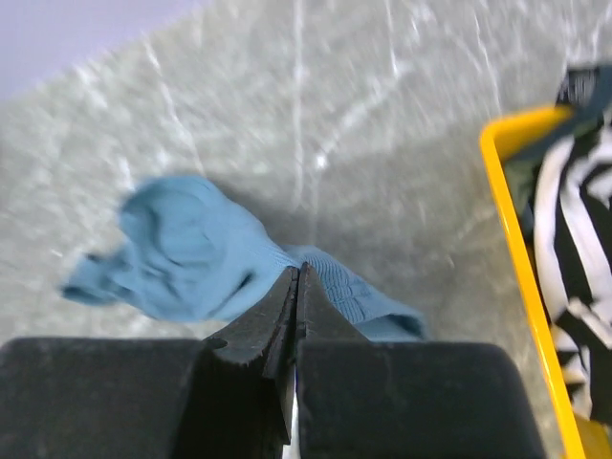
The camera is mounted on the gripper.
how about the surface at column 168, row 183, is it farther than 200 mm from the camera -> Yes
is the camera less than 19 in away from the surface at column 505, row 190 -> Yes
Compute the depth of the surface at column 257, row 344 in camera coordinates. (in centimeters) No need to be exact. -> ~7 cm
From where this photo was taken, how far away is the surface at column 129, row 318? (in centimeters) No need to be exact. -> ~50 cm
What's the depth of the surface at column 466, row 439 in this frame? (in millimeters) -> ~29 mm
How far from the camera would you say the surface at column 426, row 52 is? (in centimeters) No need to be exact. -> ~42 cm
